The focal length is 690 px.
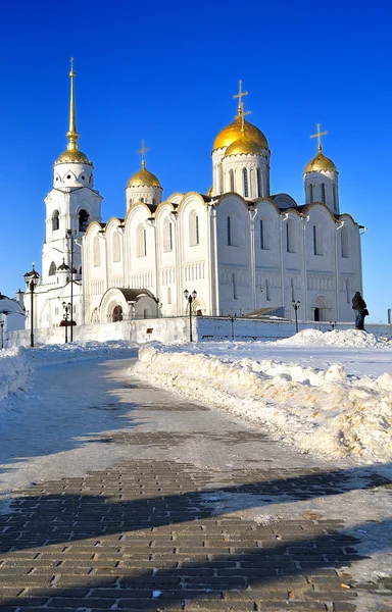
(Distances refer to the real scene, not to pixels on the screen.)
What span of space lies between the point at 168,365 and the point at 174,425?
9315mm

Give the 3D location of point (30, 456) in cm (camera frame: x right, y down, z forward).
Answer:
(-169, 154, 707)

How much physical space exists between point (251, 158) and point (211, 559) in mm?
56163

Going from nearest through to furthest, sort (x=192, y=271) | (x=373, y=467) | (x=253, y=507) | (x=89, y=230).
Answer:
1. (x=253, y=507)
2. (x=373, y=467)
3. (x=192, y=271)
4. (x=89, y=230)

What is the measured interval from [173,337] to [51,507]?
39.1 metres

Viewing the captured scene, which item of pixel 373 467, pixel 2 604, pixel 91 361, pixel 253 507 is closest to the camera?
pixel 2 604

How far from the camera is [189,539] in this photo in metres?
4.22

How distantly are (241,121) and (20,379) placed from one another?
50129mm

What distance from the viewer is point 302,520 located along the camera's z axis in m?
4.59

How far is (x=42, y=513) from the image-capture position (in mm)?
4871

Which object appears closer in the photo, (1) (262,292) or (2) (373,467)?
(2) (373,467)

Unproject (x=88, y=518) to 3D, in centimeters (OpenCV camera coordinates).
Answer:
(-74, 145, 473)

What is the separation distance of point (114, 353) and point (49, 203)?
41.1m

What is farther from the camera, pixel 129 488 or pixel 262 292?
pixel 262 292

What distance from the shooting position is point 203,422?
9.48 metres

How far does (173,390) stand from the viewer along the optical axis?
14.7 metres

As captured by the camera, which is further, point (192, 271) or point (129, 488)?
point (192, 271)

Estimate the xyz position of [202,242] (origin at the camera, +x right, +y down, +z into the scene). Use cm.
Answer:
(51, -486, 5281)

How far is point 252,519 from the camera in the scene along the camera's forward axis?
463 centimetres

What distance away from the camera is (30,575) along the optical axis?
364 centimetres

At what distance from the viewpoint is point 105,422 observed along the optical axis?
960 cm

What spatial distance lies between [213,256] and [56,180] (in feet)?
90.5

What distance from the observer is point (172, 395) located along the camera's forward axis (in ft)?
44.6
